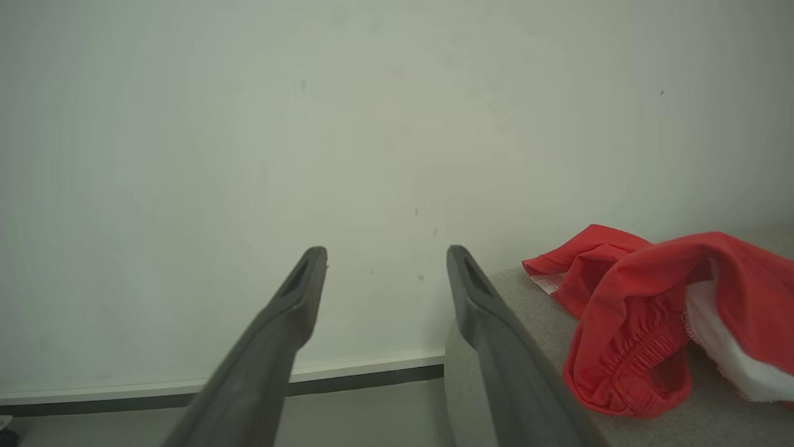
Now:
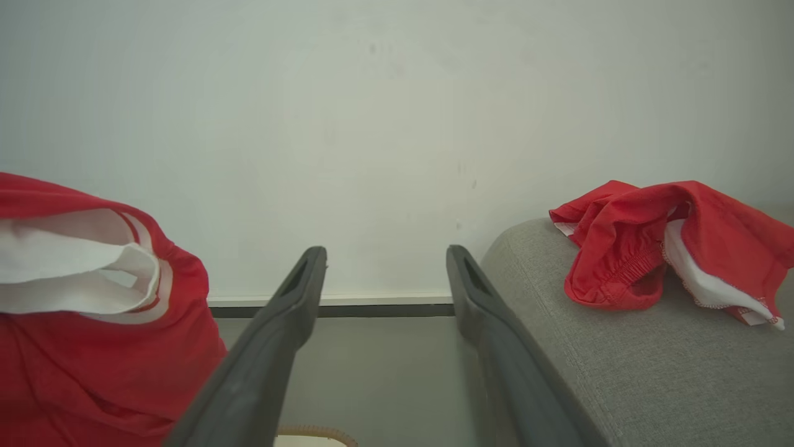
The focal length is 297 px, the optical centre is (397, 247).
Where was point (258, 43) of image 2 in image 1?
[164, 79]
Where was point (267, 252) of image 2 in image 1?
[192, 325]
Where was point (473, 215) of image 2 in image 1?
[436, 264]
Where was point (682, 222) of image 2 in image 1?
[711, 289]
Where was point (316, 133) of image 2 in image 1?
[242, 182]
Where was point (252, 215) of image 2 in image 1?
[169, 282]
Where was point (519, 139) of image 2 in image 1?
[478, 179]
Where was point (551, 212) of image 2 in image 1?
[525, 264]
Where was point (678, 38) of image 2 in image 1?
[634, 67]
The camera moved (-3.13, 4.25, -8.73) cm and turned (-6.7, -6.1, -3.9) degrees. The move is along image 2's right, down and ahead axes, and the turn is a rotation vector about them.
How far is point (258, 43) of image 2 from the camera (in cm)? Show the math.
Match in image 1: (164, 79)
Lens distortion: too large to triangulate
Depth by eye ≈ 48.5 cm
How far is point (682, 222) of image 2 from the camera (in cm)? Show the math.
Match in image 1: (711, 289)
Lens distortion: too large to triangulate
Depth by eye ≈ 25.0 cm
